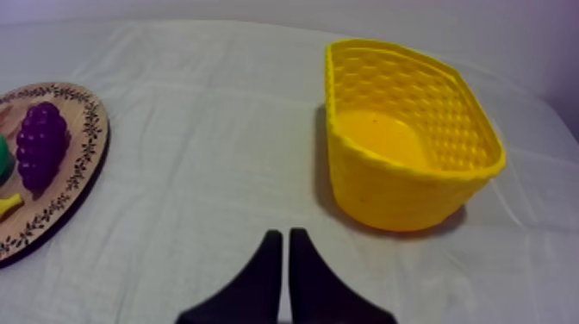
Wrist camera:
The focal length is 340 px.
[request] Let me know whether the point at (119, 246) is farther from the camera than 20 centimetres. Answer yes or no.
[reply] yes
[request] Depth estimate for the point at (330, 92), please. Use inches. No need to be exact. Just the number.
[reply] 12
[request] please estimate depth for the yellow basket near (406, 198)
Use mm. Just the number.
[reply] 265
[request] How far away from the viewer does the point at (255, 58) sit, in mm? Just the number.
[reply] 506
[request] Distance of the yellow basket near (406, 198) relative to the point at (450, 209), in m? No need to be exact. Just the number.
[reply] 0.06
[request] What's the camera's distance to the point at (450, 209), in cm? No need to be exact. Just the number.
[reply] 29
